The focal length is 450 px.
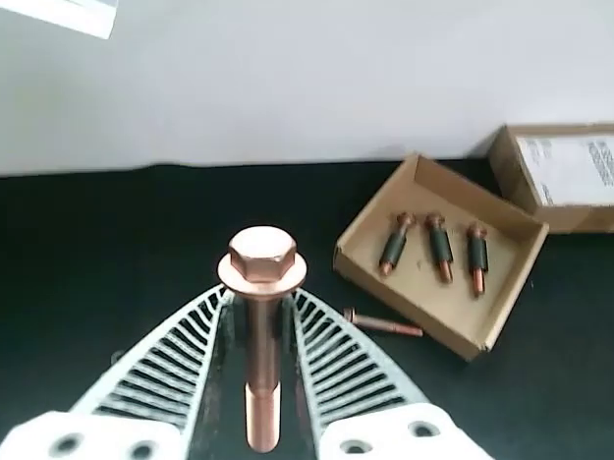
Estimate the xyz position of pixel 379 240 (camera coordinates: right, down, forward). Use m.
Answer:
(0.076, 0.011, 0.468)

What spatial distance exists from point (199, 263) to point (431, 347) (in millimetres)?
230

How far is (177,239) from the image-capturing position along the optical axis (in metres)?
0.441

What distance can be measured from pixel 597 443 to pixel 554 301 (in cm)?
13.2

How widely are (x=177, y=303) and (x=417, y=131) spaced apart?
0.328 metres

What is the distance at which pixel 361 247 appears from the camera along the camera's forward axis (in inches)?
18.11

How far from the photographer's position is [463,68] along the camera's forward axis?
461 mm

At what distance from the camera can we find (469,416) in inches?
14.90

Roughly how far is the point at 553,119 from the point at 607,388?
30.7cm

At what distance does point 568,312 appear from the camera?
1.483ft

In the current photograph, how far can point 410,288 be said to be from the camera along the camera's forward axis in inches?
17.27

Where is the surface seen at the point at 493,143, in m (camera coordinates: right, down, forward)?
(0.233, -0.108, 0.562)

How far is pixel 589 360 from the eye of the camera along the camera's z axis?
1.400ft

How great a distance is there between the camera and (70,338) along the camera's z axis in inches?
14.72
